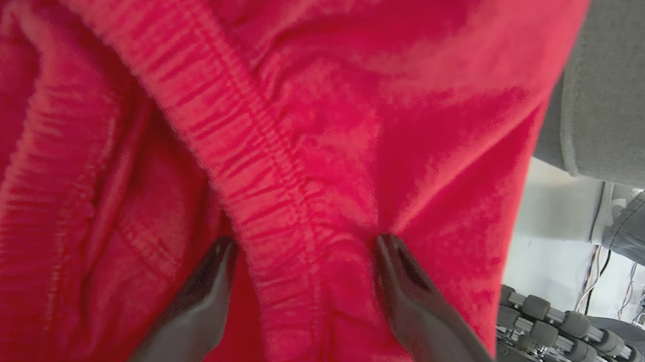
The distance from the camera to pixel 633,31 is 22.3 centimeters.
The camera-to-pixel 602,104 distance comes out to 25.4 centimeters.
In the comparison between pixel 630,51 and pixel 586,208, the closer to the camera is pixel 630,51.
